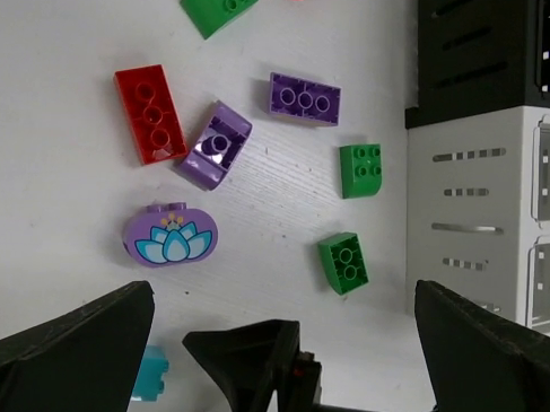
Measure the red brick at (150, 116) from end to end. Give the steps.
Physical size ≈ 6.3 cm
Edges: (136, 67), (164, 159)
Apparent size = √((164 - 136)² + (159 - 67)²) = 96 px
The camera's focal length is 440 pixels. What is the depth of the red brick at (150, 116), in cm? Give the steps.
Distance = focal length × physical size / apparent size = 440 × 6.3 / 96 = 28.9 cm
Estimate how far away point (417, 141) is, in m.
0.422
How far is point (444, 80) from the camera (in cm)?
38.4
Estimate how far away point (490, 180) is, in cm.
35.0
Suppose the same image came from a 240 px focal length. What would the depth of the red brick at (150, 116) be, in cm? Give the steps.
Distance = focal length × physical size / apparent size = 240 × 6.3 / 96 = 15.8 cm
